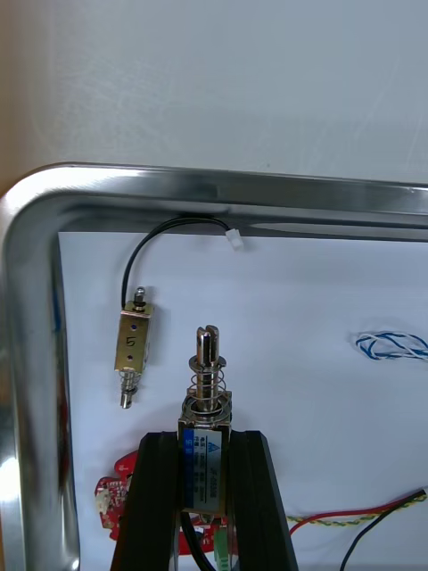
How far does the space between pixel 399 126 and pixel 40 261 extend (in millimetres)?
176

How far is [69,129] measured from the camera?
0.155 meters

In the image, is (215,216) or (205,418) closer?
(205,418)

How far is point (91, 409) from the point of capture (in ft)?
0.593

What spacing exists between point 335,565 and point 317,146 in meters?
0.246

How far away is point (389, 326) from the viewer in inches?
7.15

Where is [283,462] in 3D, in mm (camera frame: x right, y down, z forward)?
(44, 104, 195)

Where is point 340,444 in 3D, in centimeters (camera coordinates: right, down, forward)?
(7.6, 9.4, 19.5)

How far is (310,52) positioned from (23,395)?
199 millimetres

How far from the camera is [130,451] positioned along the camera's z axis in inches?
7.37

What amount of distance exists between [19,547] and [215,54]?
244mm

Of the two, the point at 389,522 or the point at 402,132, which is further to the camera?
the point at 389,522

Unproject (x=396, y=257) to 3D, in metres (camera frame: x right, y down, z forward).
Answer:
(0.095, -0.010, 0.174)

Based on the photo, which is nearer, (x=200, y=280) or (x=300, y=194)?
(x=300, y=194)

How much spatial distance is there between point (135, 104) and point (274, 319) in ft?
0.393

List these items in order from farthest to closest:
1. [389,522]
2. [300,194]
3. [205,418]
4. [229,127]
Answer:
1. [389,522]
2. [229,127]
3. [300,194]
4. [205,418]

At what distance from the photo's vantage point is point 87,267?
6.48 inches

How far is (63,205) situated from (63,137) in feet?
0.122

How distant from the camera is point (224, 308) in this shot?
0.174 metres

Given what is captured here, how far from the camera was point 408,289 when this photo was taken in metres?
0.178

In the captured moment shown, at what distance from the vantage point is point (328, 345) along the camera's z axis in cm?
18.2

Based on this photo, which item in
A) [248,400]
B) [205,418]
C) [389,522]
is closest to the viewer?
[205,418]

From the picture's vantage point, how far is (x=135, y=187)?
13.2 centimetres
